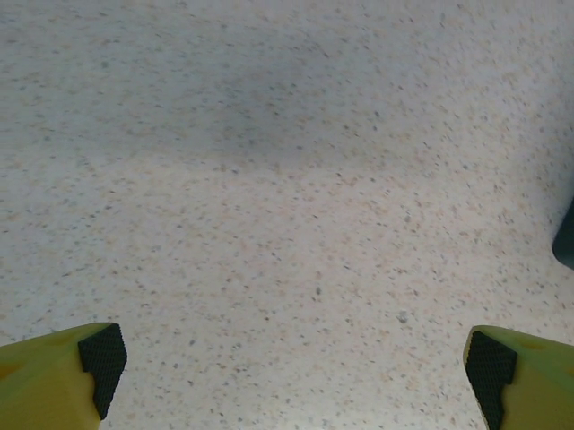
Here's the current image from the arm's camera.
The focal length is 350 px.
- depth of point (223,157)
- 25.9cm.
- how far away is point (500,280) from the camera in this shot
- 25.8cm.
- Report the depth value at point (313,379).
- 24.2cm.
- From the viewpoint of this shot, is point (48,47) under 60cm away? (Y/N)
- Y.
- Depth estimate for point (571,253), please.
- 25.2cm.
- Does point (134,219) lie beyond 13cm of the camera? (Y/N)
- Y.
